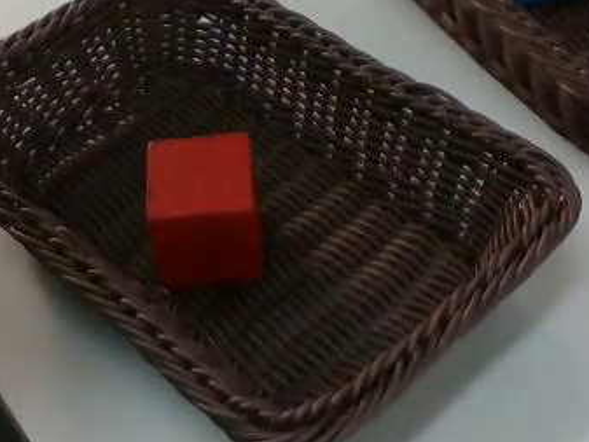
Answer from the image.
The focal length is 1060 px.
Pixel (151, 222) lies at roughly 46.5 cm from the camera.
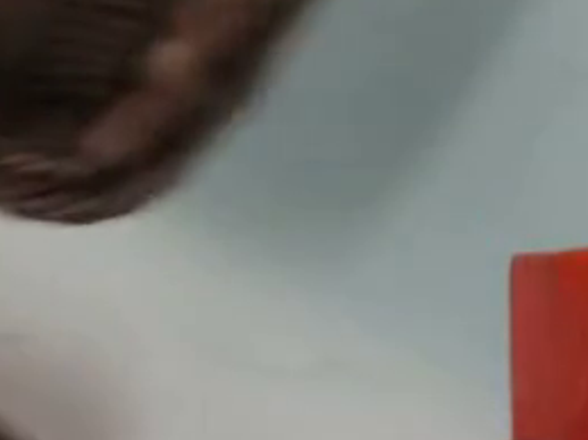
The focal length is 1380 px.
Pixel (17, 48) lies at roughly 36.2 cm from the camera.
